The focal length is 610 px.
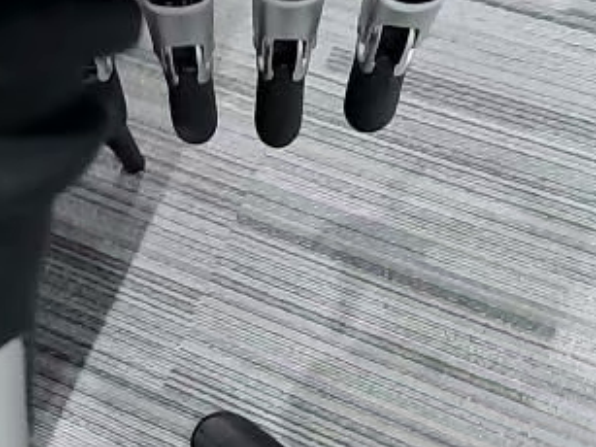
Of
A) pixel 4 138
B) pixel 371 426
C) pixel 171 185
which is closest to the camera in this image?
pixel 4 138

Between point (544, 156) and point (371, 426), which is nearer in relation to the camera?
point (371, 426)

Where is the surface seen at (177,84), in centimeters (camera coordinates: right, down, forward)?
(-3.6, -4.1, 18.3)

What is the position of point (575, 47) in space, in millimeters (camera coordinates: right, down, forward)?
(287, -182, 711)

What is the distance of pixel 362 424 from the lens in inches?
23.06

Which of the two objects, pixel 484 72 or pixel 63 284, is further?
pixel 484 72

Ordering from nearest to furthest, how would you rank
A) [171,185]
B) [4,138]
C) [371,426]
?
[4,138], [371,426], [171,185]

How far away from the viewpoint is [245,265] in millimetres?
636

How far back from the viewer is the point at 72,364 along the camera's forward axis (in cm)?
60.2

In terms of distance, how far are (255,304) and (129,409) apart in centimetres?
16.6

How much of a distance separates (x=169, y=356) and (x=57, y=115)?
573mm

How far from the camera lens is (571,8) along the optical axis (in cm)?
72.5

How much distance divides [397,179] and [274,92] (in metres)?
0.48

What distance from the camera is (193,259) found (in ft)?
2.10

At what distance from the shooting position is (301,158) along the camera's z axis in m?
0.68

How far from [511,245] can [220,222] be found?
29.3cm

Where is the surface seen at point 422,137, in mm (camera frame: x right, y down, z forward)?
(128, -90, 681)

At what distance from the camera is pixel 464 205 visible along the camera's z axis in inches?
25.87

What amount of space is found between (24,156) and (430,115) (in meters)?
0.66

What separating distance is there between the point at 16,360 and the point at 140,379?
55.0 centimetres

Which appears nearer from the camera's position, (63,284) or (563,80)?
(63,284)

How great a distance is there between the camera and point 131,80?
0.71 meters

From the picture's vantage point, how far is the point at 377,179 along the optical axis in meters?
0.67
